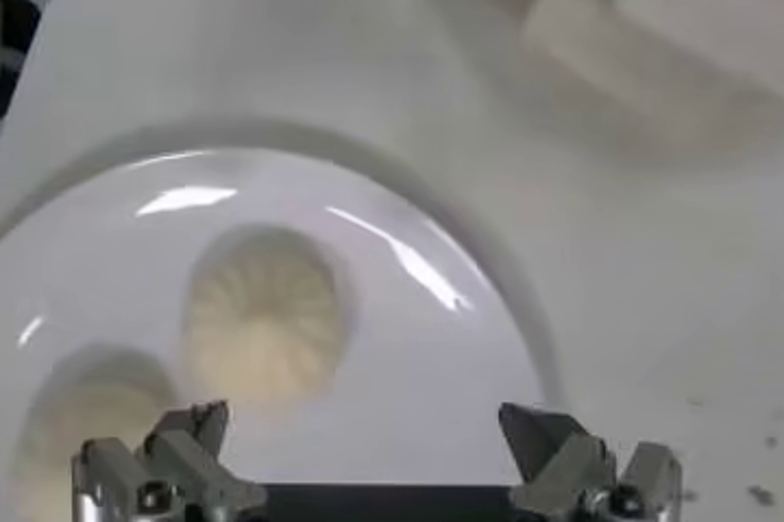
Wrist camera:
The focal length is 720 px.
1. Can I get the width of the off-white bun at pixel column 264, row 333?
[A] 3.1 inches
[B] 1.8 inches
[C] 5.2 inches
[A] 3.1 inches
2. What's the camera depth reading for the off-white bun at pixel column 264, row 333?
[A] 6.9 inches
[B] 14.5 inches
[B] 14.5 inches
